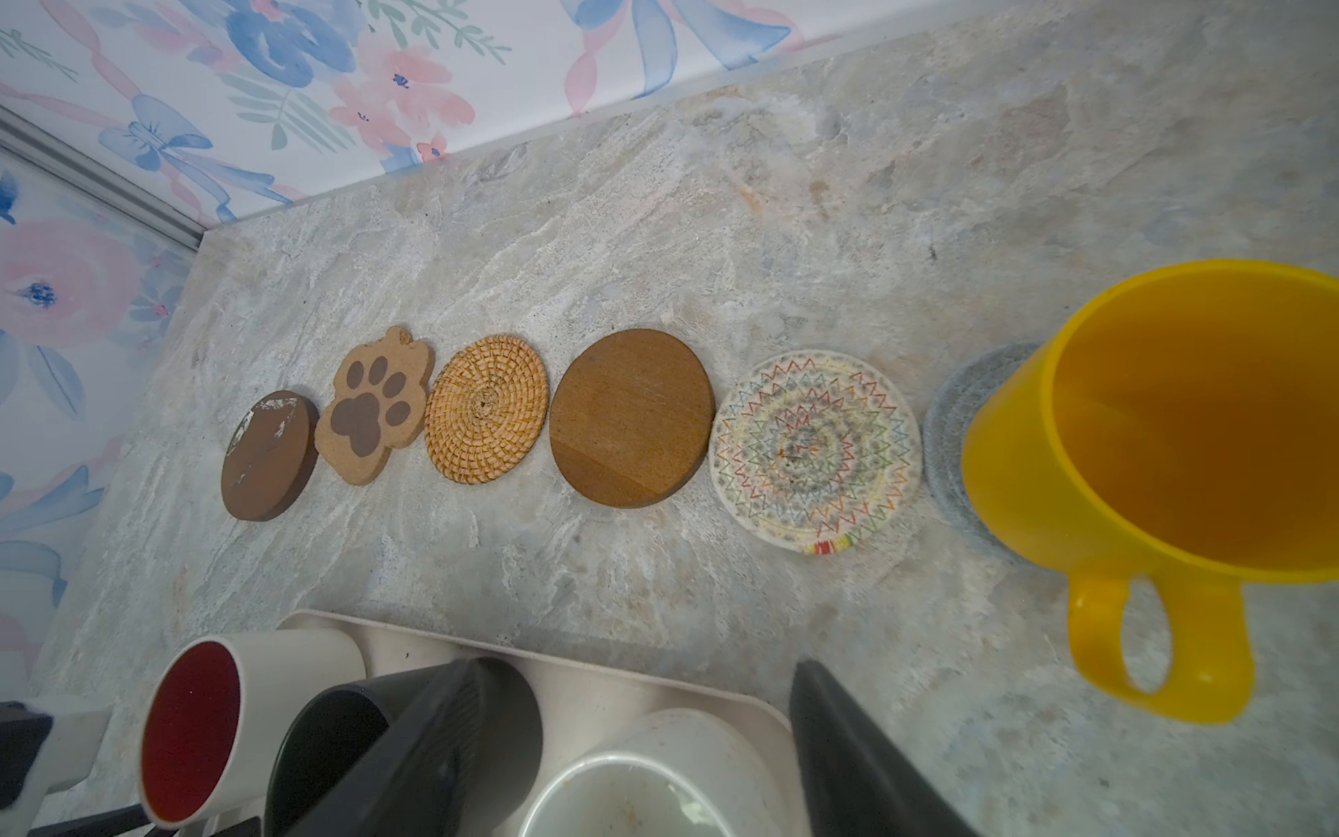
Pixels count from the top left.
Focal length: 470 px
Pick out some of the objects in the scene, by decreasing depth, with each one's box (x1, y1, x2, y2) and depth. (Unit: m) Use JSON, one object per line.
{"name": "round wooden coaster", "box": [221, 391, 318, 521], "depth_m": 0.408}
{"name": "paw-shaped coaster", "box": [315, 326, 434, 485], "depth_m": 0.383}
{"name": "woven rattan coaster", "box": [425, 335, 549, 484], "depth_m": 0.344}
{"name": "round wooden coaster", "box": [550, 329, 714, 508], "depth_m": 0.290}
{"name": "white mug", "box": [139, 629, 366, 829], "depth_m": 0.285}
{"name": "beige tray", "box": [279, 610, 810, 837], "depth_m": 0.260}
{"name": "colorful patterned round coaster", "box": [710, 352, 921, 555], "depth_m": 0.250}
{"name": "gray felt coaster", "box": [923, 343, 1041, 561], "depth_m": 0.232}
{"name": "black mug", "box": [264, 658, 543, 837], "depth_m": 0.219}

